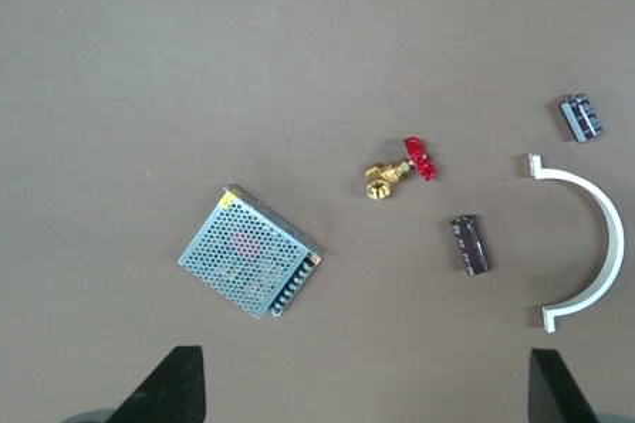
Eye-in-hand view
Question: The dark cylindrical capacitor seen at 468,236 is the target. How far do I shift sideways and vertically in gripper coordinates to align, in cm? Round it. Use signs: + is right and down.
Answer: (8, 5)

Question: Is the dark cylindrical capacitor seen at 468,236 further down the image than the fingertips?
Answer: no

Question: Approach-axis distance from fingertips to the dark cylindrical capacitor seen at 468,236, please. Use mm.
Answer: 437

